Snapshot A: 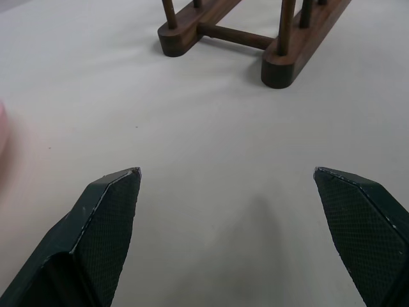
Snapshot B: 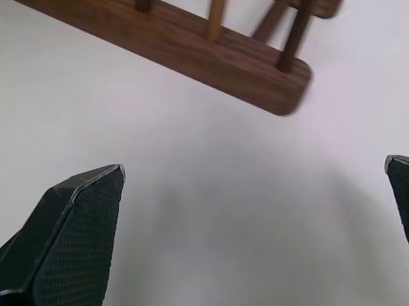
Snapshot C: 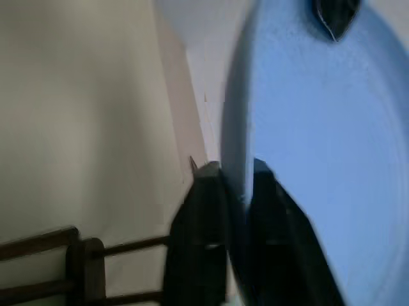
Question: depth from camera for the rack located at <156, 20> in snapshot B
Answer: Depth: 171 millimeters.

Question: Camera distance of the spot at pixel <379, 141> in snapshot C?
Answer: It's roughly 174 millimeters from the lens.

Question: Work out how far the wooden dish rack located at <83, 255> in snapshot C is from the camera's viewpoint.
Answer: It's 194 millimeters away.

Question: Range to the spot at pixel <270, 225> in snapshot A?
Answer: Approximately 111 millimeters.

